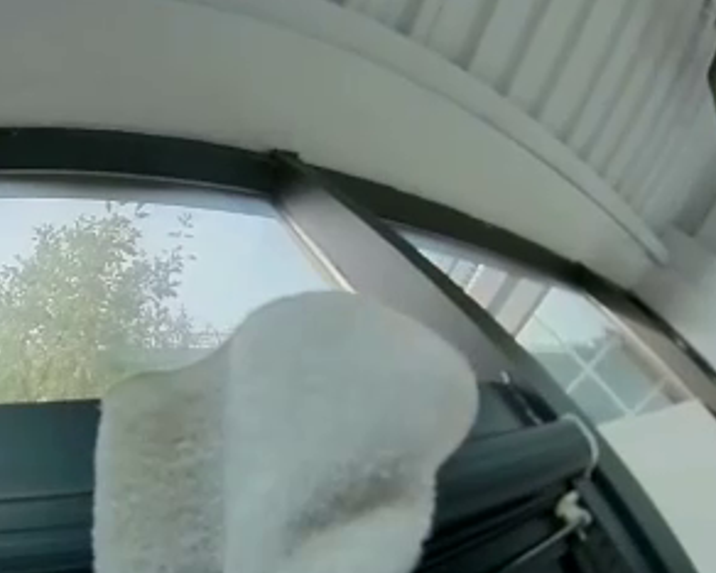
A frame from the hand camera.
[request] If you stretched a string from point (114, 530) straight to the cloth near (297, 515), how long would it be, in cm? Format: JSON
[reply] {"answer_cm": 6.3}
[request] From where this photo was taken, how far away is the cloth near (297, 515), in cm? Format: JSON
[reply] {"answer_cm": 7.6}
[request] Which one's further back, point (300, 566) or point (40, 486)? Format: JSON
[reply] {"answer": "point (40, 486)"}
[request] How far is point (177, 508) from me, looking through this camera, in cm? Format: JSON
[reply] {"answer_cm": 8.8}
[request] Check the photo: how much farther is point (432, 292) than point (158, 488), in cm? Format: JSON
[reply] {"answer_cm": 35.5}
